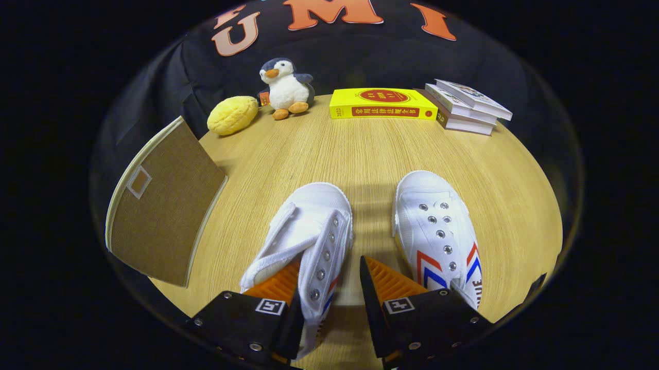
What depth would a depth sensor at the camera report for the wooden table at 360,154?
28.3 cm
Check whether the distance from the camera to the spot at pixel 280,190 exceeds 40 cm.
nope
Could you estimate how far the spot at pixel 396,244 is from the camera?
17.4 cm
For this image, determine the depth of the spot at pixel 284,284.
9.3 cm
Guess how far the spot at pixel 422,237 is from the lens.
13.3 cm
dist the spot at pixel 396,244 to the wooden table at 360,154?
18.1 cm
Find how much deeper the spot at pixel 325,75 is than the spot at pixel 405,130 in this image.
19.3 cm
